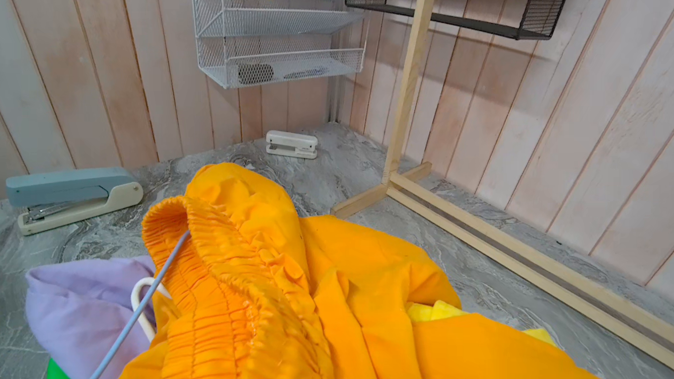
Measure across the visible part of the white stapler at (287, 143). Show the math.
Real size ≈ 10.2 cm
Opposite edges: (266, 141), (315, 147)
Size in the image = √((315 − 266)² + (147 − 141)²) = 49 px
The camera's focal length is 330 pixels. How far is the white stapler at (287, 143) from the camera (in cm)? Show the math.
Distance from the camera = focal length × real size ÷ size in the image = 330 × 10.2 ÷ 49 = 68.7 cm
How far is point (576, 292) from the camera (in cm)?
43.2
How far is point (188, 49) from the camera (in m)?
0.618
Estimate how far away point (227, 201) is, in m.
0.249
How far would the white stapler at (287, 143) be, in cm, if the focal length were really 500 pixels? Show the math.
Distance from the camera = focal length × real size ÷ size in the image = 500 × 10.2 ÷ 49 = 104.1 cm
